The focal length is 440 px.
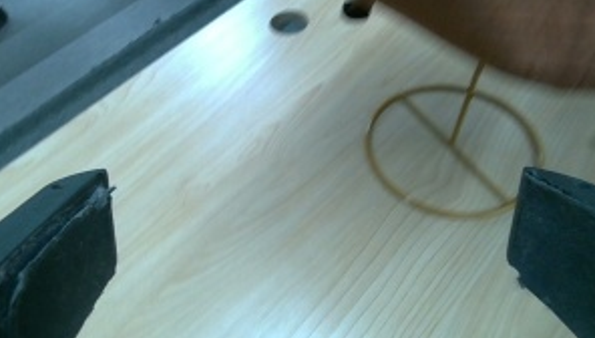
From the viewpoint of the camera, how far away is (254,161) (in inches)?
16.69

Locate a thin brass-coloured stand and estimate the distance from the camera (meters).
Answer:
[453, 149], 0.420 meters

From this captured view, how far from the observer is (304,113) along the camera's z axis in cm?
45.7

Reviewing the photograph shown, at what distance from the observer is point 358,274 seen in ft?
1.160

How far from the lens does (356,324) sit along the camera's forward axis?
1.087 feet

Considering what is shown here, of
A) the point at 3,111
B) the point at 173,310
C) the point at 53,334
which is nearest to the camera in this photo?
the point at 53,334

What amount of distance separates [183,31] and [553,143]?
4.543 ft

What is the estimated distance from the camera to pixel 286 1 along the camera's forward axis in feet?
1.881

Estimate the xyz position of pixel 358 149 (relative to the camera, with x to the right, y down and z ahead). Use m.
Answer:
(0.058, -0.019, 0.426)

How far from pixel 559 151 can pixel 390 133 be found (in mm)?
149

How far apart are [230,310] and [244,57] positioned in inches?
11.77

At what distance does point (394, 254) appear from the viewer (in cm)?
36.3

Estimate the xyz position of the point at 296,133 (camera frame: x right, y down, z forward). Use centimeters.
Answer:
(-0.2, -3.6, 44.1)

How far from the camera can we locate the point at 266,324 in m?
0.333

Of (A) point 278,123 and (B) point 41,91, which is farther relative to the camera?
(B) point 41,91

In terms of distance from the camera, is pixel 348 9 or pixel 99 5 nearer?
pixel 348 9

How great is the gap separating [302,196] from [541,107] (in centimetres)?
25.3

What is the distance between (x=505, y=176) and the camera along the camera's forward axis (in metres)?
0.402
